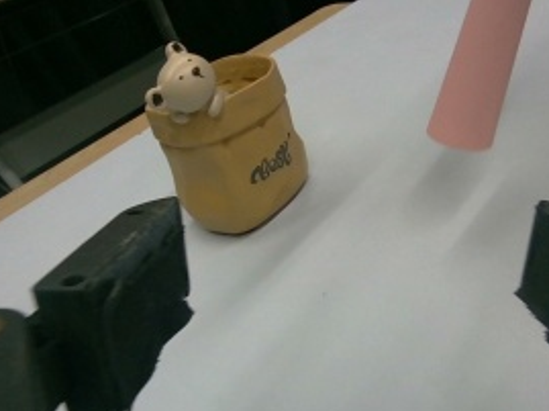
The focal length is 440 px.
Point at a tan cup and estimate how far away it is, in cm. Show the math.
Pixel: (235, 154)
Edges: (173, 170), (290, 123)
Size in the image = √((290 - 173)² + (170 - 123)²) = 126 px
True size ≈ 7.1 cm
Distance = focal length · true size / size in the image = 440 · 7.1 / 126 = 24.8 cm
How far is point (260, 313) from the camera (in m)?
0.216
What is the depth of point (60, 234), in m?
0.318
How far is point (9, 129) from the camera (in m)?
1.427
